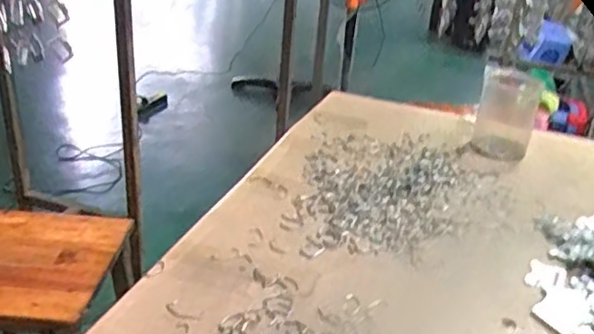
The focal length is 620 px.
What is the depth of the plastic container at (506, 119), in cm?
109.9
